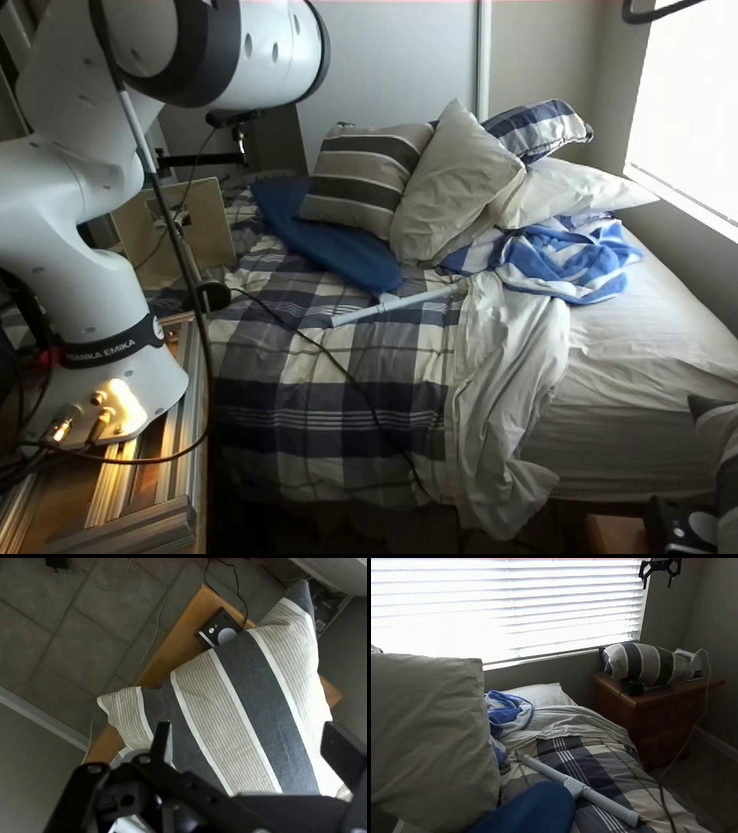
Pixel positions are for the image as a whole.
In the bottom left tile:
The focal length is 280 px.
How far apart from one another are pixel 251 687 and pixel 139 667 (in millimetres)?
916

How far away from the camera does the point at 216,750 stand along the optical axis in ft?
1.58

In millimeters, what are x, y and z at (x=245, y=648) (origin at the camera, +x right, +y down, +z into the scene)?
(101, -76, 453)

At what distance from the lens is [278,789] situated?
505mm

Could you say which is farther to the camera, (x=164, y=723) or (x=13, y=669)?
(x=13, y=669)

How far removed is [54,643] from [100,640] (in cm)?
20.6

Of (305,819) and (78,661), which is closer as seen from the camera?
(305,819)

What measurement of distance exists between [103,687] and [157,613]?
42.7 cm

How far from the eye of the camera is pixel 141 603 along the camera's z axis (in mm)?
1214

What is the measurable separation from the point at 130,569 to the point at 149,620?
216mm

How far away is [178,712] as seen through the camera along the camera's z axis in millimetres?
482

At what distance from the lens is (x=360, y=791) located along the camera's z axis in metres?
0.09

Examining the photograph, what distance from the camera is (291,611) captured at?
0.44 m

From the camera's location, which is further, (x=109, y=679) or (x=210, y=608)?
(x=109, y=679)

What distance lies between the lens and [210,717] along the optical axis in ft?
1.55

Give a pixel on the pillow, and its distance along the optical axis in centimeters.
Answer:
(231, 699), 46.2 centimeters

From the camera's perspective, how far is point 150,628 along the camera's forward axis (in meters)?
1.25

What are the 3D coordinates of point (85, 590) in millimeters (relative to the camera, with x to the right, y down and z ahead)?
(-407, -442, 1198)
